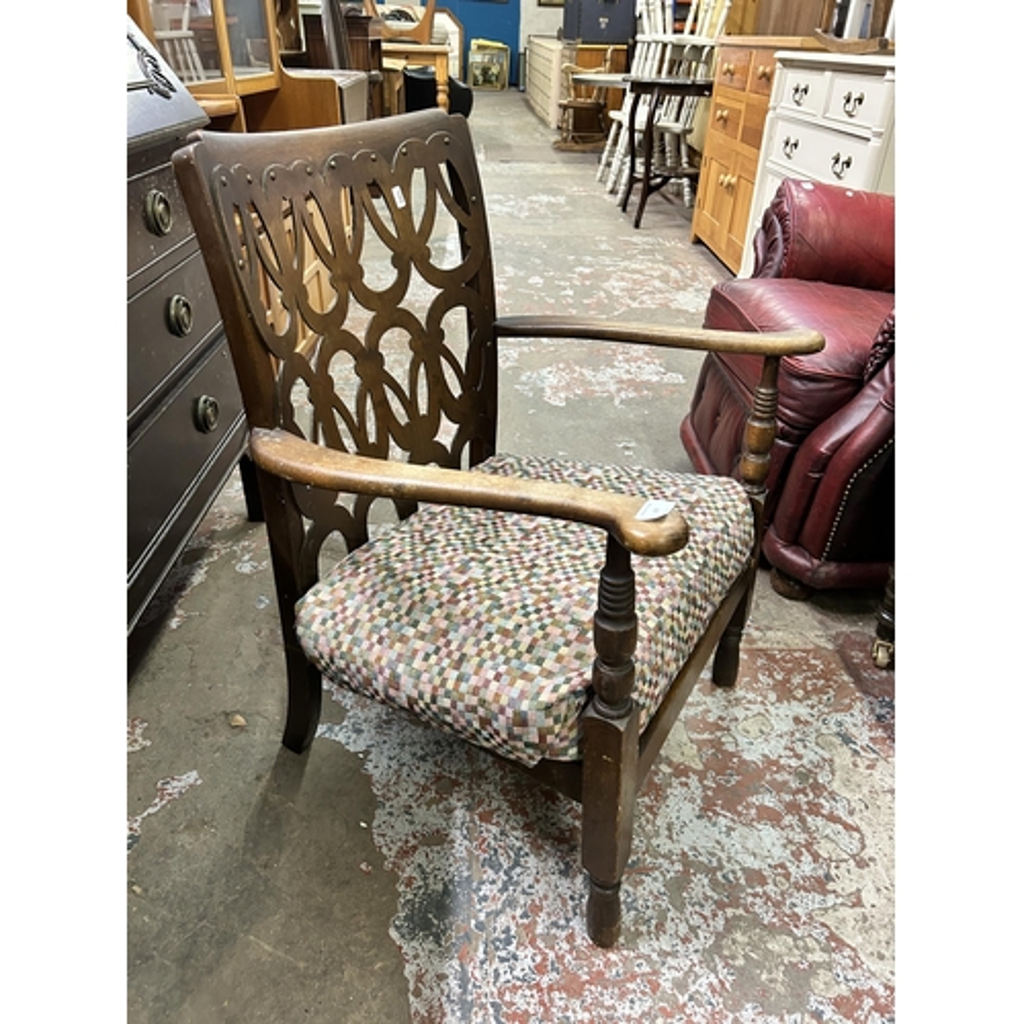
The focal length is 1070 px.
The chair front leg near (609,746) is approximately 0.06 meters in width.
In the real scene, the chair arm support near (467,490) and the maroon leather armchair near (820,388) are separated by 0.92 meters, point to point.
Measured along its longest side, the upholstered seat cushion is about 0.53 meters.
